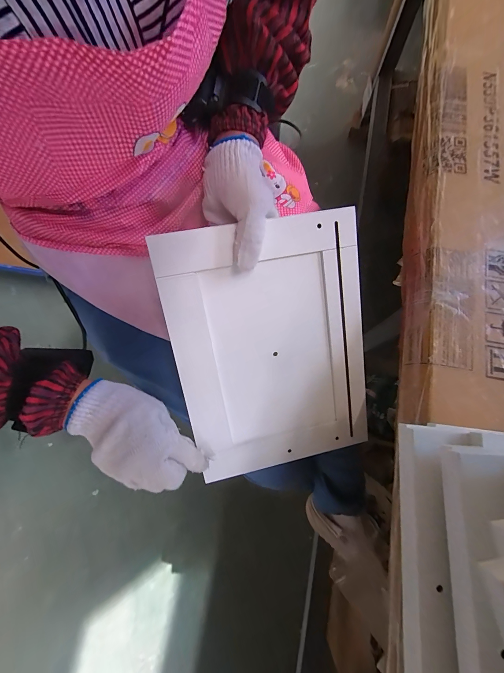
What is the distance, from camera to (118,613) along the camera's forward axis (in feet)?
2.80

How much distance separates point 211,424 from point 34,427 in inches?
6.65

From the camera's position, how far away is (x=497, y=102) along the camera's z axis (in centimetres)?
33.0

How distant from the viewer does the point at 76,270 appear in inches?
12.47

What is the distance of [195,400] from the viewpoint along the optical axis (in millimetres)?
312

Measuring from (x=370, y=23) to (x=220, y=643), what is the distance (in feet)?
8.41

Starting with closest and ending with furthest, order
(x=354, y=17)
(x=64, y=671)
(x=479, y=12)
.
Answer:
1. (x=479, y=12)
2. (x=64, y=671)
3. (x=354, y=17)

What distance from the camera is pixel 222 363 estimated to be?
31.0 cm

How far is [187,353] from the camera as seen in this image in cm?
29.7

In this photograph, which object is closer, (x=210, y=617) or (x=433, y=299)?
(x=433, y=299)

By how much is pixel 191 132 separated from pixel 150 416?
298 mm

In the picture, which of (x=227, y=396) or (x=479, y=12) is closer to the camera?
(x=227, y=396)

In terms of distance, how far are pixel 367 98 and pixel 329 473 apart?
1.31m

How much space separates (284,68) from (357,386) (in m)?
0.34

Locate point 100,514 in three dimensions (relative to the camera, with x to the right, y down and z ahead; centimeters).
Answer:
(-52.0, 61.1, 94.8)

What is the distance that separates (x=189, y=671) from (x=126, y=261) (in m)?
1.20

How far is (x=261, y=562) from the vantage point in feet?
2.94

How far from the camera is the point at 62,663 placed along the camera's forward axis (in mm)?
822

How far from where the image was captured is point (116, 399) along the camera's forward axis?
28.8 cm

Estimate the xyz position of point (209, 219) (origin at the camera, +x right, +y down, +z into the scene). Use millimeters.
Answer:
(-46, -128, 304)

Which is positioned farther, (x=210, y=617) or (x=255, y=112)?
(x=210, y=617)

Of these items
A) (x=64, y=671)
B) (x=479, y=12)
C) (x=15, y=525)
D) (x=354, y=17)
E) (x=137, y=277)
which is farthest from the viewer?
(x=354, y=17)

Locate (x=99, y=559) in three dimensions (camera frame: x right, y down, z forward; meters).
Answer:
(-0.504, 0.735, 0.911)
